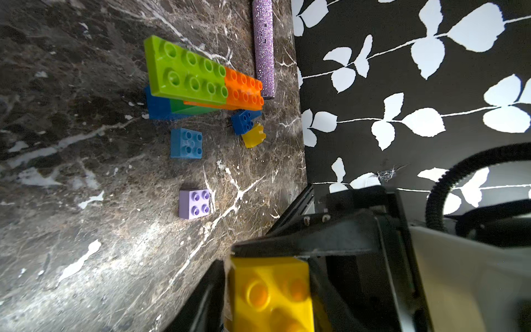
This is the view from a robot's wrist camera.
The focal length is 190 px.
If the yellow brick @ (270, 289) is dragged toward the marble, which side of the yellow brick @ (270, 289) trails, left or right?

Right

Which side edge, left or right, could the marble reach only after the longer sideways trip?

Right

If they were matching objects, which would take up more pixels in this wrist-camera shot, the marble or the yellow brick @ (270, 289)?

The yellow brick

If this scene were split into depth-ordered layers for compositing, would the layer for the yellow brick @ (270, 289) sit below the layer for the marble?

No

